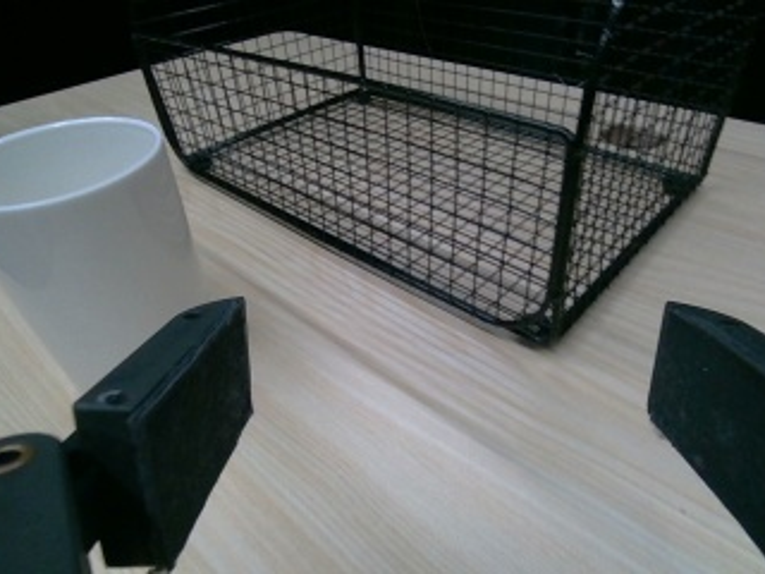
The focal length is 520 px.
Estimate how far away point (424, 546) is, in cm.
17.3
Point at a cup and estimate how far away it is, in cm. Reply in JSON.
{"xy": [118, 247], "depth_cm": 17.2}
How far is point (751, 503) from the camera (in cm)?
7.1
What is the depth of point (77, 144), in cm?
20.9
